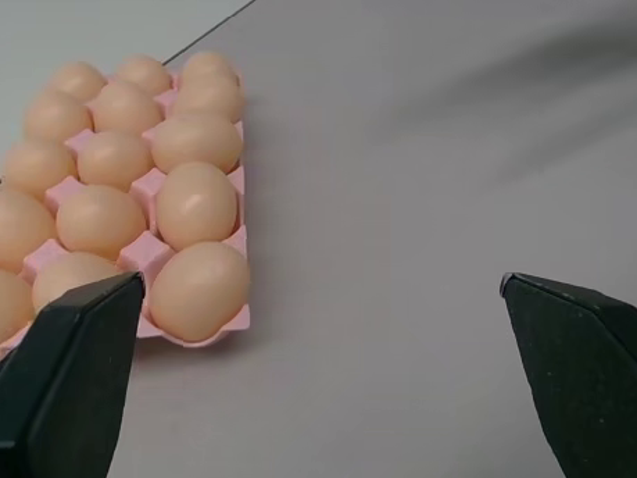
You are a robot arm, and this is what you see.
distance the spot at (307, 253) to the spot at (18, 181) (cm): 15.3
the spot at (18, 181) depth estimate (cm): 26.8
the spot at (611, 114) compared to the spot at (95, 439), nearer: spot at (95, 439)
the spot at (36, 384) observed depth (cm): 6.1
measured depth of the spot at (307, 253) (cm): 28.8
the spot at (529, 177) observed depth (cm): 33.2
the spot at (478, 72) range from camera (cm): 42.4
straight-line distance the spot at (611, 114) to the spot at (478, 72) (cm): 9.6
